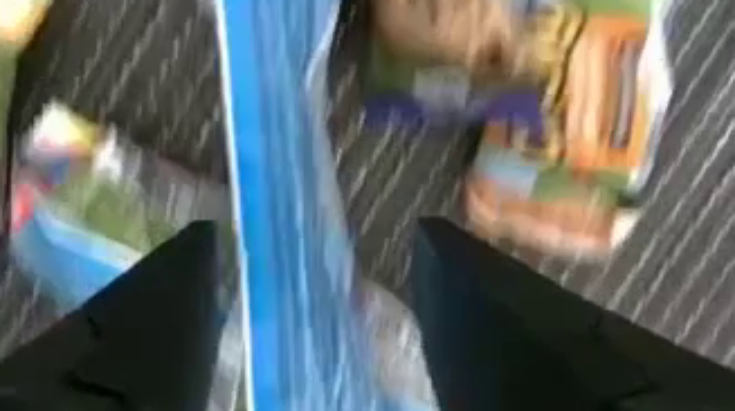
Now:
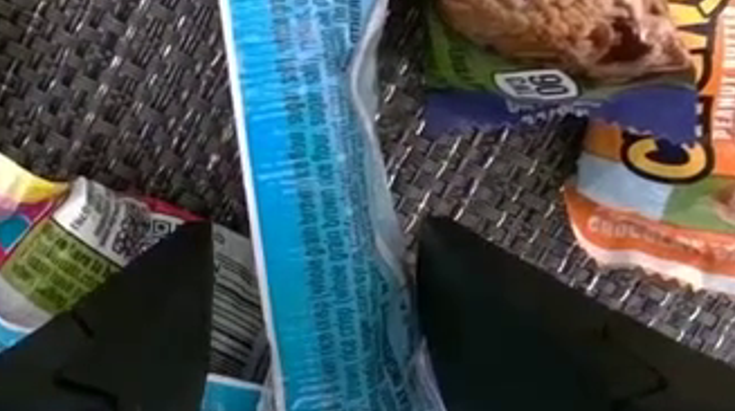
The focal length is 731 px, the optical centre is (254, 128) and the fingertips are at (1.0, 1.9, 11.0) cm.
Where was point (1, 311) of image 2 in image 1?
[42, 227]
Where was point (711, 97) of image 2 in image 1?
[565, 108]
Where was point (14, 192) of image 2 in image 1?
[63, 139]
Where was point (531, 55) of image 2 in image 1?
[437, 62]
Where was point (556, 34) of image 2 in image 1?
[454, 49]
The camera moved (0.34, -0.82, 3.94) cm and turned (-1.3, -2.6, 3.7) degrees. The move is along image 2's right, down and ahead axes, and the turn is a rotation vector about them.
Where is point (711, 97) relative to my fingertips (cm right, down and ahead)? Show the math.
Same point in image 1: (565, 108)
Lens distortion: small
Corrected for the turn = (565, 108) rotated by (1.3, 2.6, -3.7) degrees = (603, 69)
Parallax in x = 603 − 711 = -108 px
Pixels from centre = 603 − 254 = 349 px
Depth = (focal length × move right − pixels from centre × move ahead) / parallax = (731 × 0.34 − 349 × 3.94) / (-108) = (248.54 − 1375.06) / (-108) = -1126.52 / (-108) = 10.4 cm
Right of the camera = (x − centre x) × depth / focal length = (711 − 254) × 10.4 / 731 = 6.5 cm
Down from the camera = (y − centre y) × depth / focal length = (97 − 128) × 10.4 / 731 = -0.4 cm
From the fingertips = (right, down, depth) − fingertips = (6.5, -0.4, 10.4) − (1.0, 1.9, 11.0) = (5.5, -2.3, -0.6) cm
Between the fingers? no
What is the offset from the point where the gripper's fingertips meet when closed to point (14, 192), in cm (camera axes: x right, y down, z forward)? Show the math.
Same point in image 1: (63, 139)
Lens distortion: small
Corrected for the turn = (63, 139) rotated by (1.3, 2.6, -3.7) degrees = (99, 133)
Parallax in x = 99 − 14 = 85 px
Pixels from centre = 99 − 254 = -155 px
Depth = (focal length × move right − pixels from centre × move ahead) / parallax = (731 × 0.34 − (-155) × 3.94) / 85 = (248.54 − (-610.7)) / 85 = 859.24 / 85 = 10.1 cm
Right of the camera = (x − centre x) × depth / focal length = (14 − 254) × 10.1 / 731 = -3.3 cm
Down from the camera = (y − centre y) × depth / focal length = (192 − 128) × 10.1 / 731 = 0.9 cm
From the fingertips = (right, down, depth) − fingertips = (-3.3, 0.9, 10.1) − (1.0, 1.9, 11.0) = (-4.3, -1.0, -0.9) cm
Between the fingers? maybe
